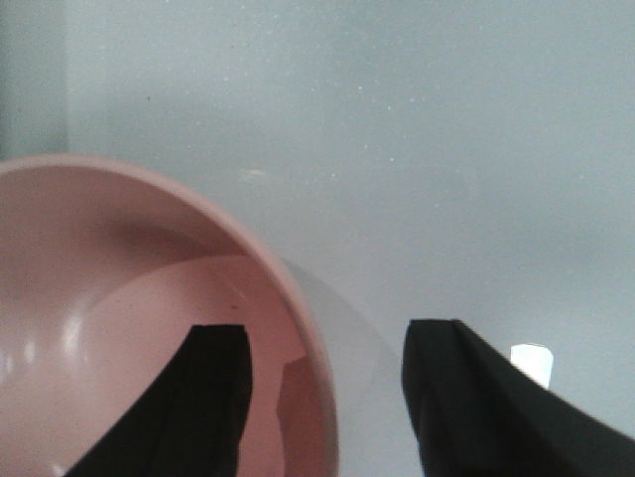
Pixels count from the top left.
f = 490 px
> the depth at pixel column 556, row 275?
5.9 inches
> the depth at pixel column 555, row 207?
5.9 inches
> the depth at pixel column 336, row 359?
6.4 inches
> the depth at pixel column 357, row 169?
6.2 inches
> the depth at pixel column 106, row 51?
6.9 inches
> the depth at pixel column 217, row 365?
3.6 inches
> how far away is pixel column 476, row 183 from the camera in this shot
6.0 inches
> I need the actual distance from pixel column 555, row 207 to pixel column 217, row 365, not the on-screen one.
4.4 inches
